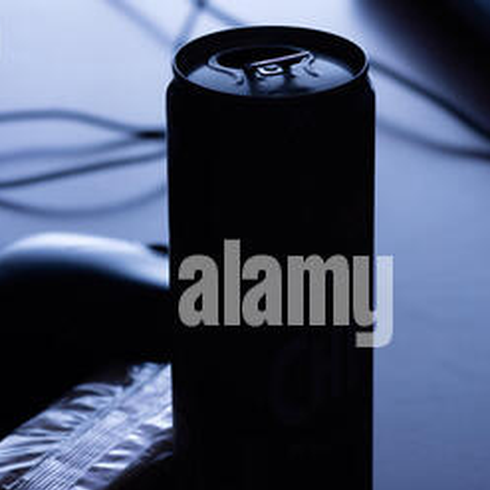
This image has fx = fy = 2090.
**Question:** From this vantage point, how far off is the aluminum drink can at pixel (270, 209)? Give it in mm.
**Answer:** 520 millimetres

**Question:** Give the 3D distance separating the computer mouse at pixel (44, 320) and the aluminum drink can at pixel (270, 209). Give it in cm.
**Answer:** 13.9 centimetres

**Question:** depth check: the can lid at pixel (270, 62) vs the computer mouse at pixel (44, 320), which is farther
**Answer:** The computer mouse

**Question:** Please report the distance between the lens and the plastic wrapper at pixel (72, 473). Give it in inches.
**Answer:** 22.4 inches

